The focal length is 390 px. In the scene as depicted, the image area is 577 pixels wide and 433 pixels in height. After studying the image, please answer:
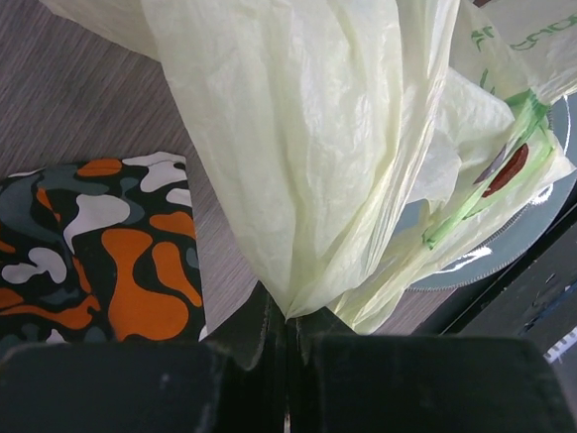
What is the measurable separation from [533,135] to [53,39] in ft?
0.862

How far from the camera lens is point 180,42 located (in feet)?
0.296

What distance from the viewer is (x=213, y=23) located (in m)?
0.087

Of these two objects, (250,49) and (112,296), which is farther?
(112,296)

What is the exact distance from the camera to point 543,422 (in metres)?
0.029

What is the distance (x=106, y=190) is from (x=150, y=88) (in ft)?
0.241

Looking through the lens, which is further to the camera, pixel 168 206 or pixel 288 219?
pixel 168 206

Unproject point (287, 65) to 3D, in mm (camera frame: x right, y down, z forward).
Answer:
(0, -34, 89)

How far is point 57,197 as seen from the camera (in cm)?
22.4

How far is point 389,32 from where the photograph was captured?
3.73 inches

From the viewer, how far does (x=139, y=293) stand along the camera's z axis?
0.650ft

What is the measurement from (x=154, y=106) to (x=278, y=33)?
19.8 centimetres

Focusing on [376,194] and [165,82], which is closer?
[376,194]

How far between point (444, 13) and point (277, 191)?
6.2 centimetres

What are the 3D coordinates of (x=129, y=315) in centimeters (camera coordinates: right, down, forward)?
(-8.0, 5.0, 19.4)

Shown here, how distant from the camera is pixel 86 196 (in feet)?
0.751

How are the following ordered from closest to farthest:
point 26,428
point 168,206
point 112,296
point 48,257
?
point 26,428, point 112,296, point 168,206, point 48,257

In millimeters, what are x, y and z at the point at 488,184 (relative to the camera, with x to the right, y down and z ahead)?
(65, -10, 126)

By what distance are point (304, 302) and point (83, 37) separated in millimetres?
232

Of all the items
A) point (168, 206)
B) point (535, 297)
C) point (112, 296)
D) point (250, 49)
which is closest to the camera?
point (250, 49)

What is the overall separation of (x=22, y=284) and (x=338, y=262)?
0.857 ft

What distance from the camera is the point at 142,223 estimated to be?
226 millimetres

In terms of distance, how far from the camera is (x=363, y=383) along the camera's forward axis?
3.1 centimetres
